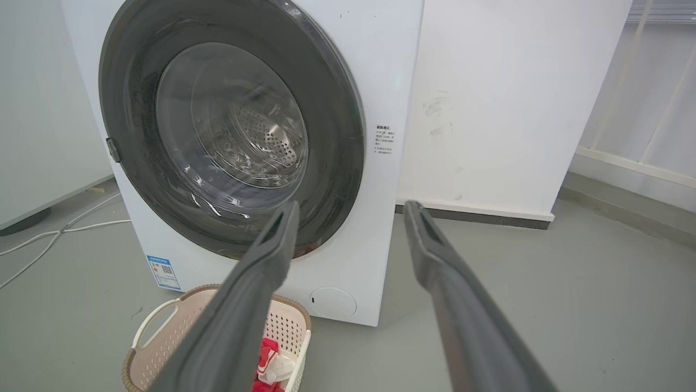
Roughly how far is the surface at column 569, row 48 from the surface at column 497, row 99 in the actual scene? Answer in centimetres. Digits only.
25.2
What's the camera depth reading for the surface at column 469, row 56? Answer in centimetres. Digits only.
87.5
From where this photo was taken, how far away is the surface at column 569, row 48? Answer in centimetres. Digits only.
81.6
depth from camera for the surface at column 199, row 330
Answer in centimetres. Digits only.
6.0
farther from camera: the surface at column 552, row 187 or the surface at column 427, row 328?
surface at column 552, row 187
